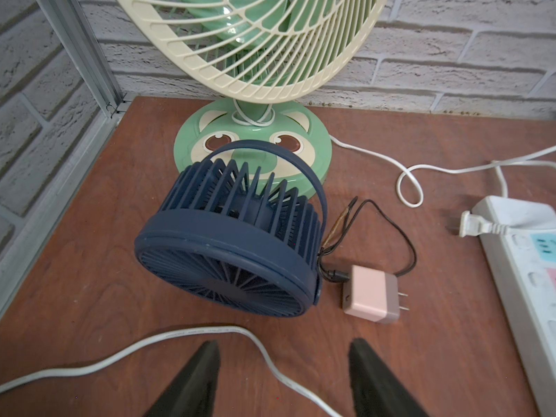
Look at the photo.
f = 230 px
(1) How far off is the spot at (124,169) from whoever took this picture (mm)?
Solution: 321 millimeters
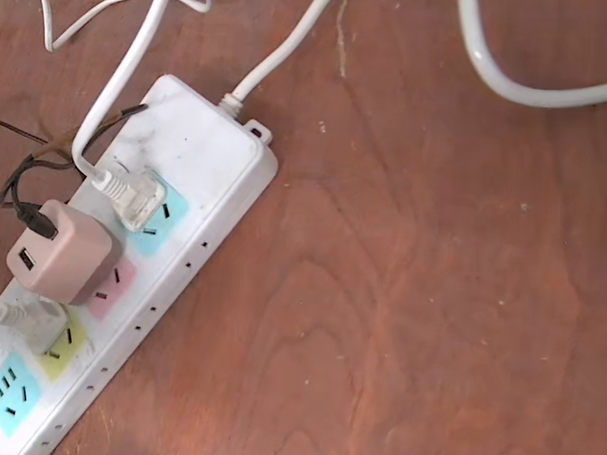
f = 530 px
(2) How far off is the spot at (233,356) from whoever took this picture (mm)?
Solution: 278 millimeters
